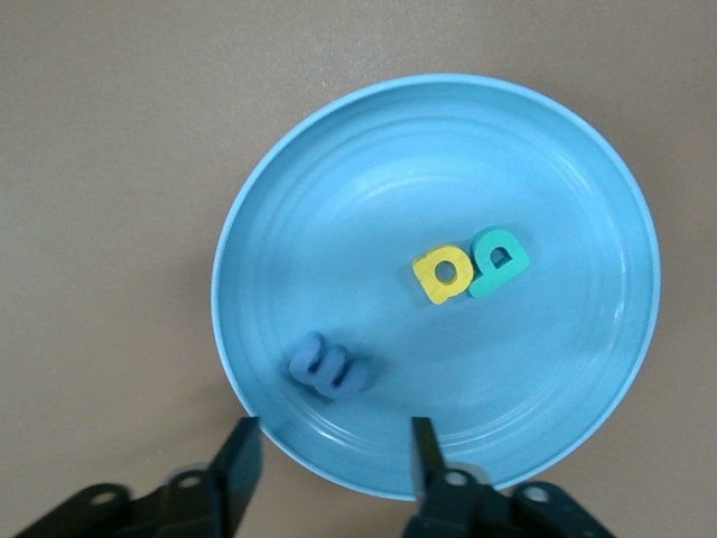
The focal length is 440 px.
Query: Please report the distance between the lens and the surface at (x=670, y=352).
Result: about 228 millimeters
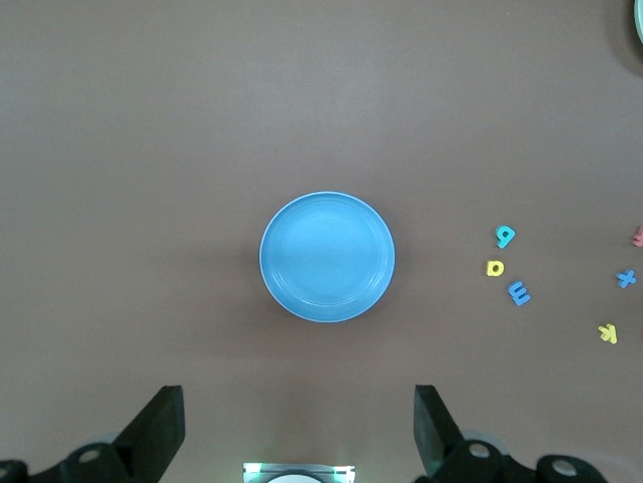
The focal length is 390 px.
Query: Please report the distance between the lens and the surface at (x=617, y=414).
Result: about 661 millimeters
